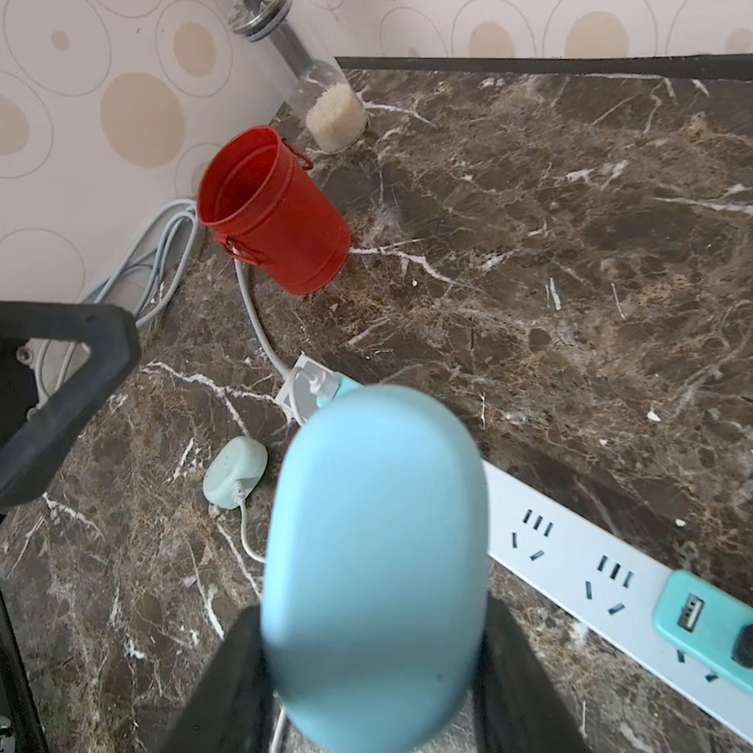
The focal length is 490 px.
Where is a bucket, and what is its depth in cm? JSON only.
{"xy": [273, 212], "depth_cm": 40.6}
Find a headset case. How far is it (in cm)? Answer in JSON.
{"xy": [375, 574], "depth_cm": 8.1}
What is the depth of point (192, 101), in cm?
65.8
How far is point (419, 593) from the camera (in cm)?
8.0
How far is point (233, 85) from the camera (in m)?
0.69
